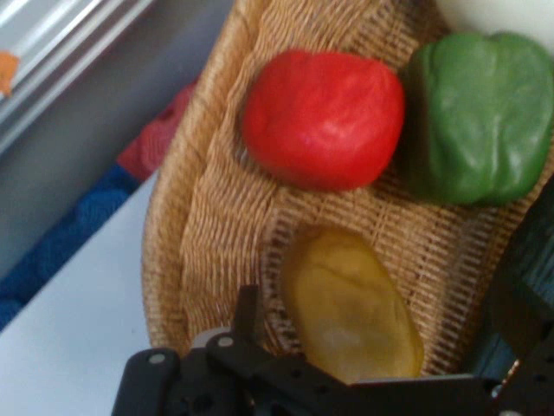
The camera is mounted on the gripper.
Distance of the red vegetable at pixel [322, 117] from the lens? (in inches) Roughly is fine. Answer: 9 in
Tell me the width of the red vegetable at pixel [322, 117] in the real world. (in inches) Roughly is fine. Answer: 3 in
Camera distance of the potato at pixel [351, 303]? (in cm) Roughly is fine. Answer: 22 cm
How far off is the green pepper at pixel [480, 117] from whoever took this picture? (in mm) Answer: 231 mm
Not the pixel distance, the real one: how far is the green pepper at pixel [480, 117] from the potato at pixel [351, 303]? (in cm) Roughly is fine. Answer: 10 cm
